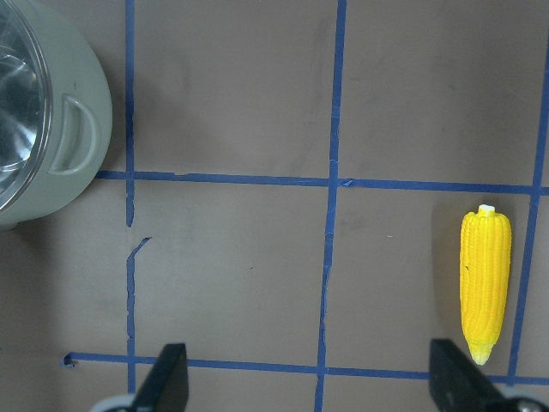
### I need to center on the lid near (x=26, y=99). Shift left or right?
The lid near (x=26, y=99)? left.

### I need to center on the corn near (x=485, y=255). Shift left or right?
The corn near (x=485, y=255)? right.

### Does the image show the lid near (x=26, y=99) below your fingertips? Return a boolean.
False.

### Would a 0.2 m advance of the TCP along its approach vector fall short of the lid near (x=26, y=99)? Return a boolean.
True

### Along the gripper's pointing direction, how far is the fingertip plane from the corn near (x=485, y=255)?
10.6 in more.

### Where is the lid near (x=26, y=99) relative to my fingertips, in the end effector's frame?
It's 11.1 in to the left, 5.7 in up and 10.9 in forward in the gripper's frame.

